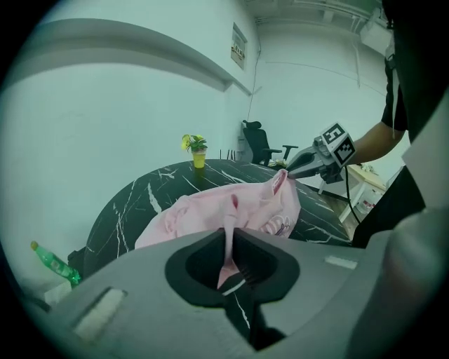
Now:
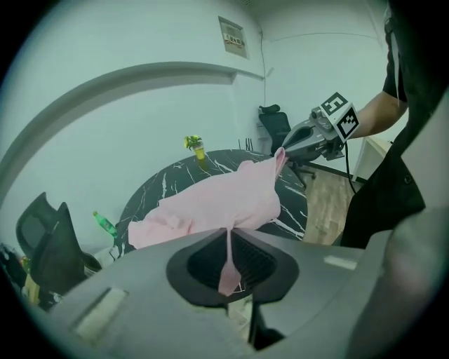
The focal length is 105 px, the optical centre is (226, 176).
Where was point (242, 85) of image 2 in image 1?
[233, 95]
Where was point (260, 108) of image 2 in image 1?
[244, 122]
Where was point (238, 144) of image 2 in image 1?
[220, 155]
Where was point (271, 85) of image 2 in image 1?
[256, 102]
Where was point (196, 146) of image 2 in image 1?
[198, 150]
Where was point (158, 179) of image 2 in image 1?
[138, 194]
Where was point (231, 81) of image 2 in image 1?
[225, 89]
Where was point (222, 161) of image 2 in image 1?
[230, 172]
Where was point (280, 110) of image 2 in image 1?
[261, 127]
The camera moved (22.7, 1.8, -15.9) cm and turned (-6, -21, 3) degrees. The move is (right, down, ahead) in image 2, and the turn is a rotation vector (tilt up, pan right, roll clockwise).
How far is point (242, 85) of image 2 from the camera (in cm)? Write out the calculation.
Same point in image 1: (233, 95)
Lens distortion: too large to triangulate
Estimated depth ≈ 111.5 cm
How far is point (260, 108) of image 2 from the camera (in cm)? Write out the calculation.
Same point in image 1: (244, 122)
Lens distortion: too large to triangulate
Estimated depth ≈ 142.0 cm
